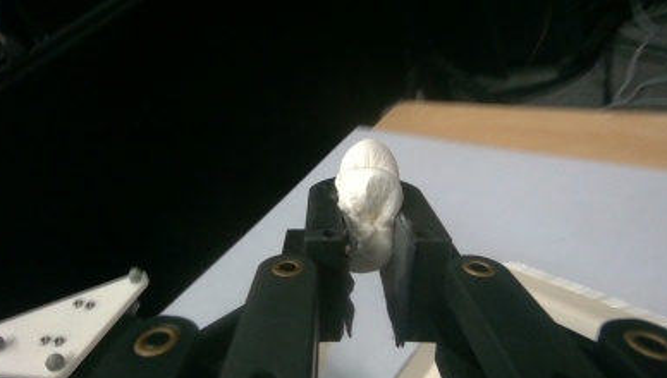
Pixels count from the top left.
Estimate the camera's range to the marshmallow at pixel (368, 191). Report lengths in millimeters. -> The camera is separated from the marshmallow at pixel (368, 191) by 92 mm.
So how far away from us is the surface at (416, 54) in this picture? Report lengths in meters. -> The surface at (416, 54) lies at roughly 1.421 m from the camera.
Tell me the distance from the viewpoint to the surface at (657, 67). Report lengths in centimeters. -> The distance between the lens and the surface at (657, 67) is 126.5 cm.
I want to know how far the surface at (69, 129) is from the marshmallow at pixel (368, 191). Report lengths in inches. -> The direct distance between the surface at (69, 129) and the marshmallow at pixel (368, 191) works out to 42.1 in.
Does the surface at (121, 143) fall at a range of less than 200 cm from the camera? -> Yes
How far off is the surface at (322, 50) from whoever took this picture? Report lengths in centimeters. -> The surface at (322, 50) appears at a camera distance of 122.7 cm.
